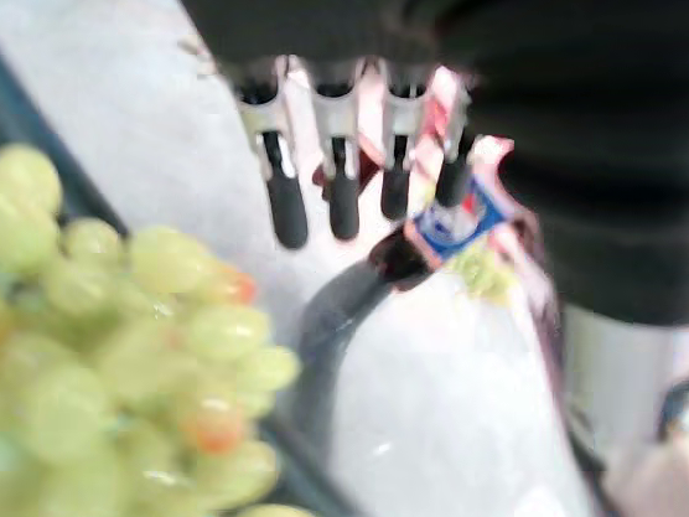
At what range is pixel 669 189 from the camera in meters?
0.064

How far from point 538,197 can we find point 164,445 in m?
0.100

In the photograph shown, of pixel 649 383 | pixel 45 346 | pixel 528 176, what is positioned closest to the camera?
pixel 528 176

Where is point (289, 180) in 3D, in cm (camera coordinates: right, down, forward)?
(-1.8, -2.6, 13.1)

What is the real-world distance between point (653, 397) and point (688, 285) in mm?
119

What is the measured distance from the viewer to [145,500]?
0.264 feet

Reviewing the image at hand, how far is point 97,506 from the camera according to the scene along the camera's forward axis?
0.071m

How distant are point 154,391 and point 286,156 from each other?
79 millimetres

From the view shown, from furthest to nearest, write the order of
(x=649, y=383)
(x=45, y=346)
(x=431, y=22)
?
1. (x=649, y=383)
2. (x=45, y=346)
3. (x=431, y=22)

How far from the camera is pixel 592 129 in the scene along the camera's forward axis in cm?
5.9

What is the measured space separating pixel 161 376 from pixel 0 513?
1.31 inches

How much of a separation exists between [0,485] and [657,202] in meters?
0.122

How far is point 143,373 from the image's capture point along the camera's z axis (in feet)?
0.280

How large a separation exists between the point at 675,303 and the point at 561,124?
0.221ft

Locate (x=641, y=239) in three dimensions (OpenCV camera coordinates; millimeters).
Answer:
(53, -3, 67)

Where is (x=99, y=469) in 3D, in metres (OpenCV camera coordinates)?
(-0.047, 0.041, 0.075)

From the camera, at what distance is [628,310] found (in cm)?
10.3

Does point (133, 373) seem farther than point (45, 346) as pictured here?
No

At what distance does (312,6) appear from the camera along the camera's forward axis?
6.0 cm

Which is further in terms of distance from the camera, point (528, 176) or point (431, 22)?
point (528, 176)

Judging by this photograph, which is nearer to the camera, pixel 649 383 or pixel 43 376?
pixel 43 376

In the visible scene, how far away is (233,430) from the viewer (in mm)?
95

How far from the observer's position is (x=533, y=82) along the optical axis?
59 mm
